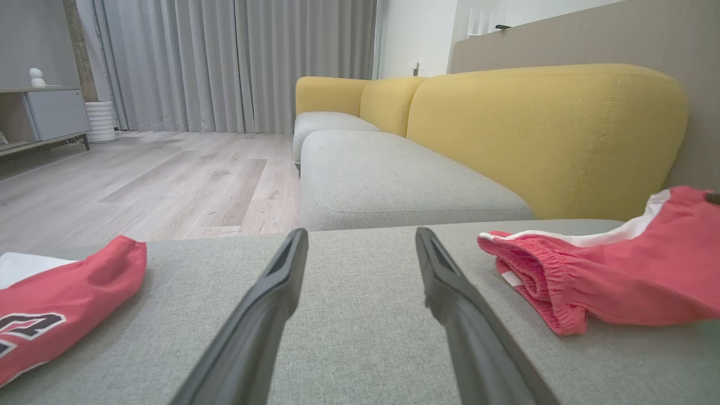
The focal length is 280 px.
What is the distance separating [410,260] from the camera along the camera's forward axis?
322 millimetres

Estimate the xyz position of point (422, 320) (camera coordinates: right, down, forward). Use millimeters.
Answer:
(54, 91, 235)

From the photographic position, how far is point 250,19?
2.944 metres

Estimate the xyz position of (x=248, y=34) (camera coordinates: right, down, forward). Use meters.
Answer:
(-1.231, -2.005, 2.990)

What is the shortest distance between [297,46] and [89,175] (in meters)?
2.462

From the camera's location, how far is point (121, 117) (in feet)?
9.825

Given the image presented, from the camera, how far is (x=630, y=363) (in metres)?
0.204

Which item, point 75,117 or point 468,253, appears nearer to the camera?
point 468,253

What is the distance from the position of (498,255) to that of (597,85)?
1.980ft

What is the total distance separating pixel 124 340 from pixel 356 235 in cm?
26.2

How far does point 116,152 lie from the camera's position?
2.180m

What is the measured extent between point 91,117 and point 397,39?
2821 millimetres

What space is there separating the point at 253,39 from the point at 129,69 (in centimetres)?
137.0

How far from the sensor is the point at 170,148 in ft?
7.845

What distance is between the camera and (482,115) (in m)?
0.949

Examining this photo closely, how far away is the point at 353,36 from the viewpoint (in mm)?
3229

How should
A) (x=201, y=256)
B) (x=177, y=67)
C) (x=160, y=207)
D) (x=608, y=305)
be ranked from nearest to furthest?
(x=608, y=305)
(x=201, y=256)
(x=160, y=207)
(x=177, y=67)

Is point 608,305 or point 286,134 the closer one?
point 608,305

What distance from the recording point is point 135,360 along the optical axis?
188mm

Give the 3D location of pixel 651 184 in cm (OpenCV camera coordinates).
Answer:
(72.1, -7.6, 64.8)

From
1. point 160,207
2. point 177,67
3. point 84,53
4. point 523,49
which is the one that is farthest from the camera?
point 177,67

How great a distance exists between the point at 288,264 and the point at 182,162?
7.658ft

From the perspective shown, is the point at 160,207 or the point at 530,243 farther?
the point at 160,207
